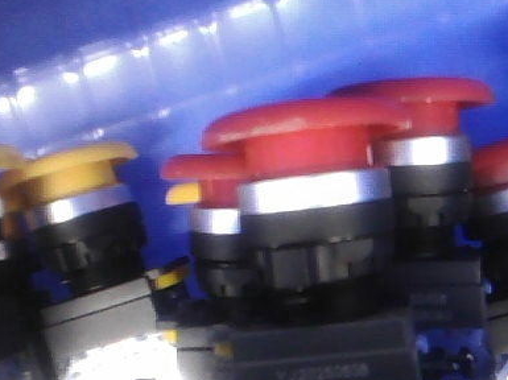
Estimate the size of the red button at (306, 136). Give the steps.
Physical span ≈ 3.5 cm
Edges: (205, 148), (408, 125)
Span in the image = √((408 − 205)² + (148 − 125)²) = 204 px
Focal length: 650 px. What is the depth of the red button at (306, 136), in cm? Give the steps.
Depth = focal length × physical span ÷ span in the image = 650 × 3.5 ÷ 204 = 11.2 cm
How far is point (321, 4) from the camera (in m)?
0.183
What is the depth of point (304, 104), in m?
0.100
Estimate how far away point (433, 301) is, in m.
0.134
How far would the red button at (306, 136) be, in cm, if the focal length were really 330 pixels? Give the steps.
Depth = focal length × physical span ÷ span in the image = 330 × 3.5 ÷ 204 = 5.7 cm
